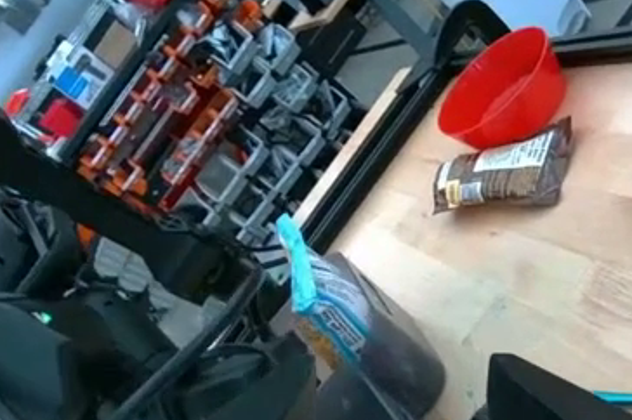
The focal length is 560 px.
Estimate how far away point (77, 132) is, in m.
2.052
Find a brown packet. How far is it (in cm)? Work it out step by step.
Pixel: (514, 172)
Edges: (434, 206), (568, 157)
Apparent size = √((568 − 434)² + (206 − 157)²) = 143 px
Physical size ≈ 11.9 cm
Depth = focal length × physical size ÷ apparent size = 560 × 11.9 ÷ 143 = 46.6 cm
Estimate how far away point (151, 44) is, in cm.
201.2
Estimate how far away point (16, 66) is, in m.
4.212
